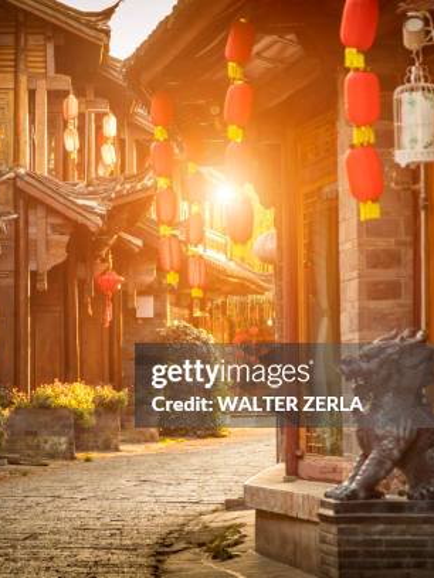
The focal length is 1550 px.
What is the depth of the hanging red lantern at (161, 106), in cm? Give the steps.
Endpoints: (162, 91), (162, 126)
Actual size ≈ 35.3 cm
Size in pixels = 126 - 91 = 35 px
Depth = focal length × actual size / size in pixels = 1550 × 35.3 / 35 = 1563.3 cm
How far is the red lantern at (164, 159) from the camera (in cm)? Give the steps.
Endpoints: (163, 141), (163, 177)
Actual size ≈ 36.0 cm
Size in pixels = 177 - 141 = 36 px
Depth = focal length × actual size / size in pixels = 1550 × 36.0 / 36 = 1550.0 cm
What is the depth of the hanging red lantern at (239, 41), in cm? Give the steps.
Endpoints: (245, 18), (235, 62)
Actual size ≈ 36.4 cm
Size in pixels = √((245 - 235)² + (62 - 18)²) = 45 px
Depth = focal length × actual size / size in pixels = 1550 × 36.4 / 45 = 1253.8 cm
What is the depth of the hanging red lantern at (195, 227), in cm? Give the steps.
Endpoints: (195, 213), (196, 245)
Actual size ≈ 34.4 cm
Size in pixels = √((196 - 195)² + (245 - 213)²) = 32 px
Depth = focal length × actual size / size in pixels = 1550 × 34.4 / 32 = 1666.2 cm
